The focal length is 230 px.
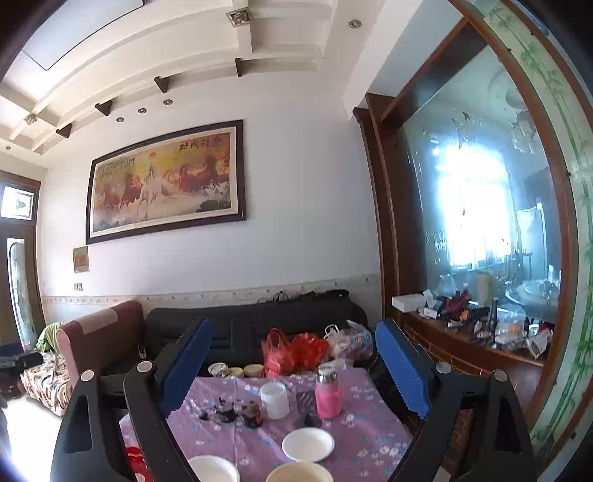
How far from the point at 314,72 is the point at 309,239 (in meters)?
1.70

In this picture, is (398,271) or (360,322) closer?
(398,271)

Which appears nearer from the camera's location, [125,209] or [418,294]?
[418,294]

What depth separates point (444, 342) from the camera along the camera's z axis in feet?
2.94

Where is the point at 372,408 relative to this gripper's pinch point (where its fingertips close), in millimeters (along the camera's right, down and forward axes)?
(254, 453, 451)

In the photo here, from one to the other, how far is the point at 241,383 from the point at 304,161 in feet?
6.12

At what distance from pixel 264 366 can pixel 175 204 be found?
1.59 meters

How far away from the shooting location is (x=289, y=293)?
6.403 ft

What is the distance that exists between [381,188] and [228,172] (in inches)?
53.35

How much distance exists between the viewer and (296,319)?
67.47 inches

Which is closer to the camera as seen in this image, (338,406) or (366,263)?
(338,406)

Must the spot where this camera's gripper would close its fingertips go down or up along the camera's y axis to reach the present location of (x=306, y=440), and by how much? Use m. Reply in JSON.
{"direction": "down", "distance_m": 0.471}

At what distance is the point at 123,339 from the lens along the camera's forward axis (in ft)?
4.67

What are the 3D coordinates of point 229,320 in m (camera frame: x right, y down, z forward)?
(-0.497, 0.510, 1.707)

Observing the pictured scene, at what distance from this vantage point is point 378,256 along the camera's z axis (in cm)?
205.2

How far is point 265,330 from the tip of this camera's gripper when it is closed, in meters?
1.65

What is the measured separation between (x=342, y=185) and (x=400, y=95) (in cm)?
102.3

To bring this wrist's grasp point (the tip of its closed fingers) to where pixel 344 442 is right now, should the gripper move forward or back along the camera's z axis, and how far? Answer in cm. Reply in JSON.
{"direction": "forward", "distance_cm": 33.0}

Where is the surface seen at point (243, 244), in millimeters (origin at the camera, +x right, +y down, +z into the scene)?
(-426, -100, 1945)

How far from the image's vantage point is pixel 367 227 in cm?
204.1

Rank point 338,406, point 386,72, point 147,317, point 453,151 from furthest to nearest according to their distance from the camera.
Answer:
point 147,317
point 386,72
point 453,151
point 338,406

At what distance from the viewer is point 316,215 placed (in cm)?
199.9

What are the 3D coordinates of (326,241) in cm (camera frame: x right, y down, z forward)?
(29.7, -13.2, 200.6)

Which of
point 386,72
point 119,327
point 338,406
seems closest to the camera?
point 338,406

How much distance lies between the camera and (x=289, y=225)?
77.89 inches

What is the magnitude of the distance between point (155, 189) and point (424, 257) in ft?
7.96

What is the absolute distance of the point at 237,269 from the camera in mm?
1941
